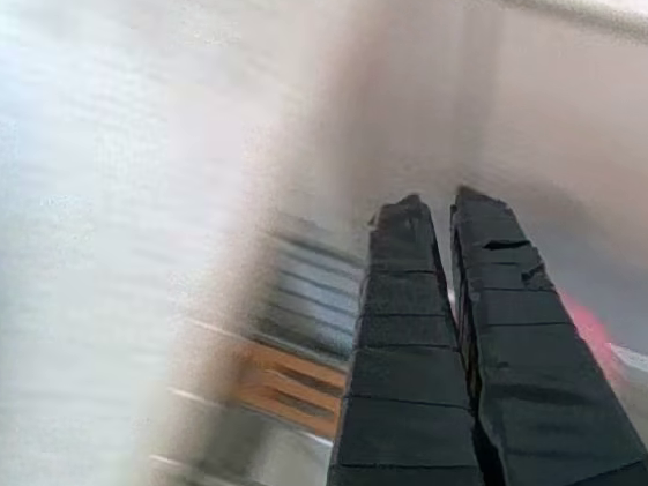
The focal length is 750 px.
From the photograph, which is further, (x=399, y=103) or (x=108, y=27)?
(x=399, y=103)

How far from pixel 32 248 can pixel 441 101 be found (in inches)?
11.21

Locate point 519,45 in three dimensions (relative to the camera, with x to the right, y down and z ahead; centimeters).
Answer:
(10.6, -10.8, 40.4)

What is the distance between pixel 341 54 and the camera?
0.317 m

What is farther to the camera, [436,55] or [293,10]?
[436,55]

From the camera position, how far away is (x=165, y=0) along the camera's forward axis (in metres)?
0.336

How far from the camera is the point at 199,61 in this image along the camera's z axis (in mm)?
321

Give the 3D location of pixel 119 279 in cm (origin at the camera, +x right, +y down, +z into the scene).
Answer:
(-7.4, 1.4, 28.3)

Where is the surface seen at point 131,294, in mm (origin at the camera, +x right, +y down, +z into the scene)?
(-70, 19, 280)

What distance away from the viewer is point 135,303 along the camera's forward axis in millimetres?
278

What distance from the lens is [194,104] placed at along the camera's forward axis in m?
0.312

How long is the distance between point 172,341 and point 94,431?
39mm

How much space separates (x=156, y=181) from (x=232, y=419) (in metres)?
0.326

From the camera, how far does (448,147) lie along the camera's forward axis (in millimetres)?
538

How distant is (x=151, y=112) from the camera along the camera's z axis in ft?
1.025

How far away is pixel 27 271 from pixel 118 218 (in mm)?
38

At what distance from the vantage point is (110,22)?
334 mm

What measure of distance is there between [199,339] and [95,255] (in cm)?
5.3

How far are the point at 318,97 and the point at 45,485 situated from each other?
0.174 m

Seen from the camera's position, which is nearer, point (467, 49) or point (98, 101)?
point (98, 101)

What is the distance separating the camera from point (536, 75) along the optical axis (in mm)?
423
